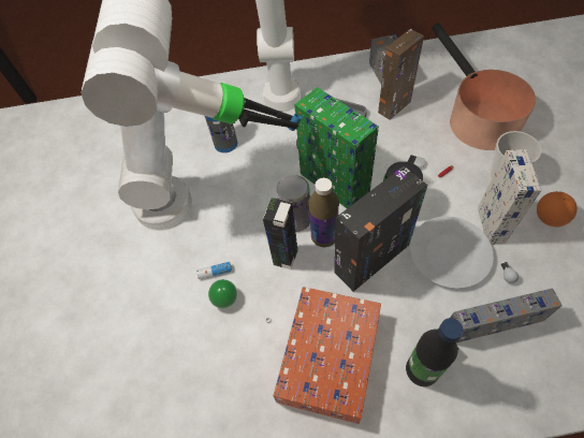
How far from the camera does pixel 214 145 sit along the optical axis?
1.12 meters

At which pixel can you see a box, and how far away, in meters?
(280, 232), 0.818 meters

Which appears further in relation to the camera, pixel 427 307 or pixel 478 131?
pixel 478 131

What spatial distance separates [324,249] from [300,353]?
0.25 meters

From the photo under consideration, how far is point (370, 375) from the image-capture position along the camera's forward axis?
2.682 ft

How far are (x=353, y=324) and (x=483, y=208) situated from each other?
0.39 m

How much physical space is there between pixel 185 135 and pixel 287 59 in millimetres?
318

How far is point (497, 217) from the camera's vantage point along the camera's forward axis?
2.892 feet

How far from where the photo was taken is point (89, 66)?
63.4 centimetres

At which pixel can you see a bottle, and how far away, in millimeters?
[323,214], 857 millimeters

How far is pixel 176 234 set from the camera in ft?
3.31

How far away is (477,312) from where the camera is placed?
30.79 inches

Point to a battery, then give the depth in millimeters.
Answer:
(214,269), 932 millimeters

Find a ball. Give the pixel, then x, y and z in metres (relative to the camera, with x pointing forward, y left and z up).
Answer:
(222, 293), at (0.866, 0.132, -0.142)

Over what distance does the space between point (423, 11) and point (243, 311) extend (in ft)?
7.14

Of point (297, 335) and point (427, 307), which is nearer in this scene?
point (297, 335)

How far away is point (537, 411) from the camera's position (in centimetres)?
76.5

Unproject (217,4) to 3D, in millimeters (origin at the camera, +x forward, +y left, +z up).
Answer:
(2607, 418, 1201)

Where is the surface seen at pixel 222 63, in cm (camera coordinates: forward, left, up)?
(233.7, 34.9, 78.3)

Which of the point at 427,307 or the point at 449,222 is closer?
the point at 427,307

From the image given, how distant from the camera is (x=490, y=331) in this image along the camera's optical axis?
81.9 centimetres
